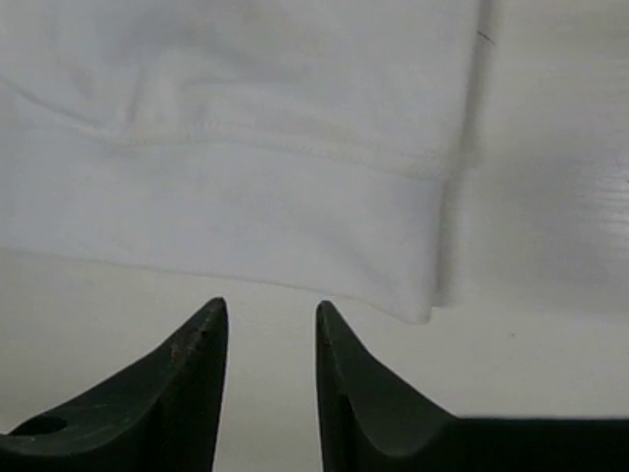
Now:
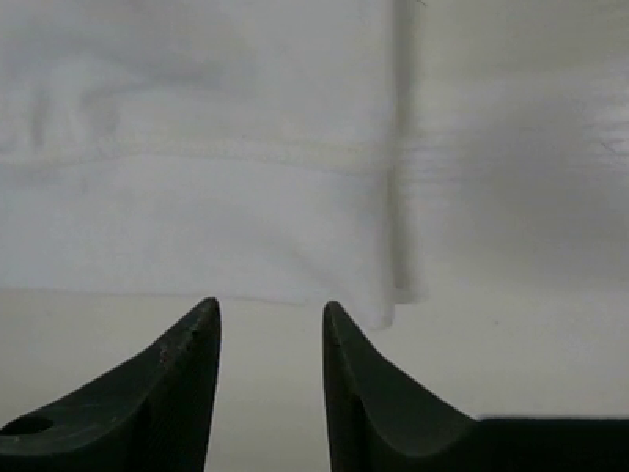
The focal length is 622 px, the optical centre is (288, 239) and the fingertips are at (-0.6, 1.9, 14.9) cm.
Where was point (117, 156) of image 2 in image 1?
[200, 141]
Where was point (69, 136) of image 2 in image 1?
[161, 118]
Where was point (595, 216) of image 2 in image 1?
[613, 245]
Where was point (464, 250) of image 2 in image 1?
[499, 263]
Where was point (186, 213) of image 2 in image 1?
[257, 200]
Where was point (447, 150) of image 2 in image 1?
[496, 172]
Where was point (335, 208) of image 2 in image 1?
[395, 208]
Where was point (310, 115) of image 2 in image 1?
[385, 123]
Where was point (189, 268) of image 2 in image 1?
[250, 253]
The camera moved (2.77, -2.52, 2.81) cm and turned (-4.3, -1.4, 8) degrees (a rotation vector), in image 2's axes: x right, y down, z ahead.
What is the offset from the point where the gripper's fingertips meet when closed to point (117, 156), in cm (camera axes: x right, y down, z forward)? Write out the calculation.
In image 1: (200, 141)
Lens distortion: small
With the camera's turn undone = (200, 141) rotated by (4.3, 1.4, -8) degrees = (198, 105)
Disparity in x = 198 - 117 = 81 px
Pixels from centre = 198 - 288 = -90 px
Depth = (focal length × move right - pixels from centre × move ahead) / disparity = (622 × 2.77 - (-90) × 2.81) / 81 = (1722.94 - (-252.9)) / 81 = 1975.84 / 81 = 24.4 cm
Right of the camera = (x - centre x) × depth / focal length = (117 - 288) × 24.4 / 622 = -6.7 cm
Down from the camera = (y - centre y) × depth / focal length = (156 - 239) × 24.4 / 622 = -3.3 cm
Offset = (right, down, depth) - fingertips = (-6.7, -3.3, 24.4) - (-0.6, 1.9, 14.9) = (-6.1, -5.2, 9.5) cm
Would closing now pinch that exact spot? no
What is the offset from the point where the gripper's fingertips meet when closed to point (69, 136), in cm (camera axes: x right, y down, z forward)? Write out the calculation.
In image 1: (161, 118)
Lens distortion: small
With the camera's turn undone = (161, 118) rotated by (4.3, 1.4, -8) degrees = (156, 88)
Disparity in x = 156 - 69 = 87 px
Pixels from centre = 156 - 288 = -132 px
Depth = (focal length × move right - pixels from centre × move ahead) / disparity = (622 × 2.77 - (-132) × 2.81) / 87 = (1722.94 - (-370.92)) / 87 = 2093.86 / 87 = 24.1 cm
Right of the camera = (x - centre x) × depth / focal length = (69 - 288) × 24.1 / 622 = -8.5 cm
Down from the camera = (y - centre y) × depth / focal length = (136 - 239) × 24.1 / 622 = -4.0 cm
Offset = (right, down, depth) - fingertips = (-8.5, -4.0, 24.1) - (-0.6, 1.9, 14.9) = (-7.9, -5.9, 9.2) cm
Would closing now pinch that exact spot? no
